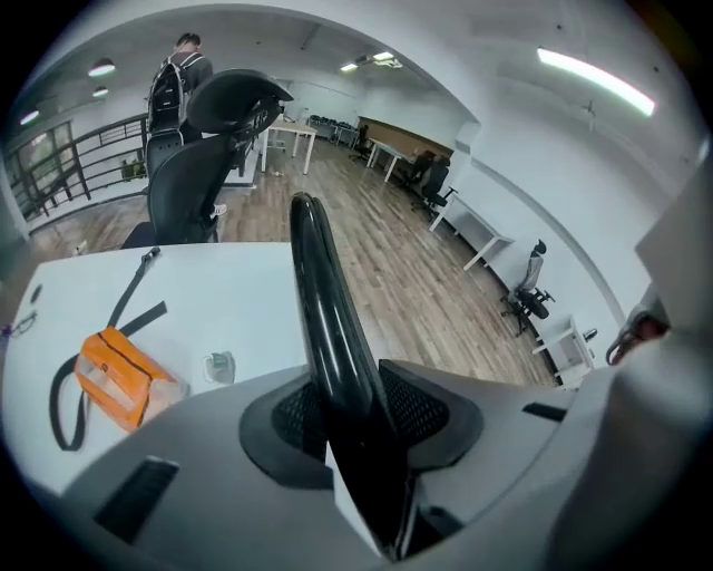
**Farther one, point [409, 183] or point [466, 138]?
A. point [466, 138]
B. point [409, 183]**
B

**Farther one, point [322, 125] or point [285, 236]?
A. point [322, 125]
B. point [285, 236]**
A

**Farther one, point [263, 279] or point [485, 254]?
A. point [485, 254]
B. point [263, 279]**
A

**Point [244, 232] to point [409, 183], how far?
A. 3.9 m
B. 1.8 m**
A

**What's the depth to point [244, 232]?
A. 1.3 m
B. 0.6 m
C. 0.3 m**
A

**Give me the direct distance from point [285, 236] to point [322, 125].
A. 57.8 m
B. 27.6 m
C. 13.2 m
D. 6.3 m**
D

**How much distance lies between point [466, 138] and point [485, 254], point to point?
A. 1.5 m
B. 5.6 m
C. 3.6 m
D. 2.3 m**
D

